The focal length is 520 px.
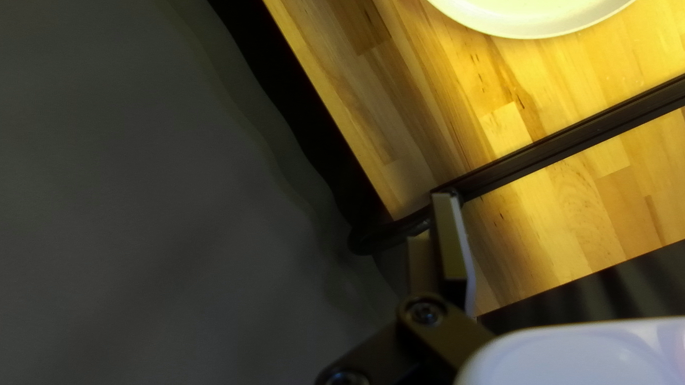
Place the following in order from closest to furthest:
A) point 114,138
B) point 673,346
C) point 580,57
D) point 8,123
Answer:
1. point 673,346
2. point 8,123
3. point 114,138
4. point 580,57

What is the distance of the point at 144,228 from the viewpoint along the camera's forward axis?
377mm

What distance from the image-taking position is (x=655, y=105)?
0.431 m

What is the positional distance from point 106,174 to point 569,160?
0.384 meters

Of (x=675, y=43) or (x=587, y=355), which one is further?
(x=675, y=43)

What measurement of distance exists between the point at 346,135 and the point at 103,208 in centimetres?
22.3

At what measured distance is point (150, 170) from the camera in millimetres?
408

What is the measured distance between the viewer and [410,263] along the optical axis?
0.123 meters

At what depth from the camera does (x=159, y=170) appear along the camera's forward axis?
1.370 ft

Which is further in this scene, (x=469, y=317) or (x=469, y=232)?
(x=469, y=232)

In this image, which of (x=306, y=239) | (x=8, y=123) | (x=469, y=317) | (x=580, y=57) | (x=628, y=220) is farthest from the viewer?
(x=306, y=239)

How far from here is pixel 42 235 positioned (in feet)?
1.022

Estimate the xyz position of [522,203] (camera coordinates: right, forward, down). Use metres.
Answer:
(0.175, 0.488, 0.011)

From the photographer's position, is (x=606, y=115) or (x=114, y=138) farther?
(x=606, y=115)

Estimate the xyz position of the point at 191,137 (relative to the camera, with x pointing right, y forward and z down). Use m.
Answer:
(-0.132, 0.471, -0.047)

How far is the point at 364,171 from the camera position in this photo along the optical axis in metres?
0.504

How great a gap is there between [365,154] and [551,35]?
0.635 ft

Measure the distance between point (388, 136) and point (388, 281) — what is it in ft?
0.697

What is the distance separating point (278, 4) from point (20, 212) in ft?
0.867

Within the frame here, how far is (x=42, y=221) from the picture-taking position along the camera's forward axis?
1.034 ft

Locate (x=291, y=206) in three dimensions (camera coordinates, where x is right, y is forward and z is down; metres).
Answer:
(-0.054, 0.562, 0.015)

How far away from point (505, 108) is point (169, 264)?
31.0cm

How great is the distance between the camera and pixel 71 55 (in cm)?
39.2
